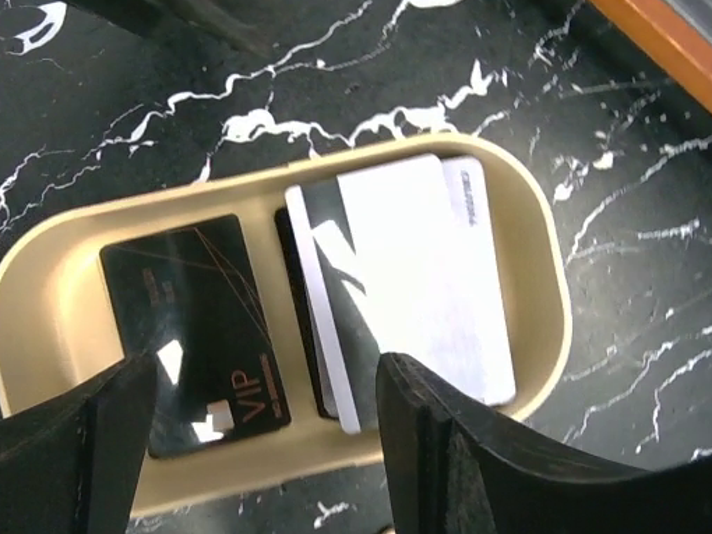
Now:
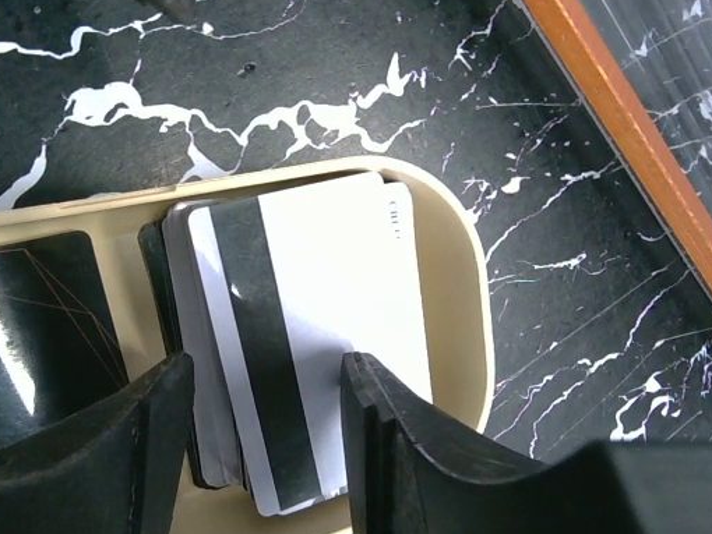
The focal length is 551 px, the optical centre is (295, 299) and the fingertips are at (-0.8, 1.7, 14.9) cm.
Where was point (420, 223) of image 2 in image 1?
[492, 190]
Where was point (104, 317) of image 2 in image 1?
[248, 277]
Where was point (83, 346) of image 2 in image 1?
[234, 298]
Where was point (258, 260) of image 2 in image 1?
[343, 224]
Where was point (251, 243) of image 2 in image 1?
[334, 214]
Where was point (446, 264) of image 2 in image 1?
[519, 230]
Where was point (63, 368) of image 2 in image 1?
[220, 314]
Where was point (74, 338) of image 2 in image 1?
[228, 292]
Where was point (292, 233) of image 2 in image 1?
[372, 203]
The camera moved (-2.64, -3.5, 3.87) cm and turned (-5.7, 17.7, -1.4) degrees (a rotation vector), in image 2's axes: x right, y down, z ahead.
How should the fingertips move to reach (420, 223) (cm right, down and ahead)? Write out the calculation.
Same point in image 1: (492, 190)
Lens distortion: small
Without the rotation = (492, 190) rotated by (5.7, -17.7, 1.4) degrees = (319, 142)
Parallax in x = 319 - 420 = -101 px
Pixels from centre = 319 - 295 = 24 px
Depth = (focal length × move right - pixels from centre × move ahead) / parallax = (551 × (-2.64) - 24 × 3.87) / (-101) = (-1454.64 - 92.88) / (-101) = -1547.52 / (-101) = 15.3 cm
Right of the camera = (x - centre x) × depth / focal length = (420 - 295) × 15.3 / 551 = 3.5 cm
Down from the camera = (y - centre y) × depth / focal length = (223 - 299) × 15.3 / 551 = -2.1 cm
Offset = (right, down, depth) - fingertips = (3.5, -2.1, 15.3) - (-0.8, 1.7, 14.9) = (4.3, -3.8, 0.4) cm
Is that point where the fingertips would close? no
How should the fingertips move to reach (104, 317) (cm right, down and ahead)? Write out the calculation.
Same point in image 1: (248, 277)
Lens distortion: small
Without the rotation = (248, 277) rotated by (5.7, -17.7, 1.4) degrees = (66, 214)
Parallax in y = 214 - 317 = -103 px
Pixels from centre = 214 - 299 = -85 px
Depth = (focal length × move down - pixels from centre × move ahead) / parallax = (551 × (-3.5) - (-85) × 3.87) / (-103) = (-1928.5 - (-328.95)) / (-103) = -1599.55 / (-103) = 15.5 cm
Right of the camera = (x - centre x) × depth / focal length = (104 - 295) × 15.5 / 551 = -5.4 cm
Down from the camera = (y - centre y) × depth / focal length = (317 - 299) × 15.5 / 551 = 0.5 cm
Offset = (right, down, depth) - fingertips = (-5.4, 0.5, 15.5) - (-0.8, 1.7, 14.9) = (-4.6, -1.2, 0.6) cm
Is that point where the fingertips would close? maybe
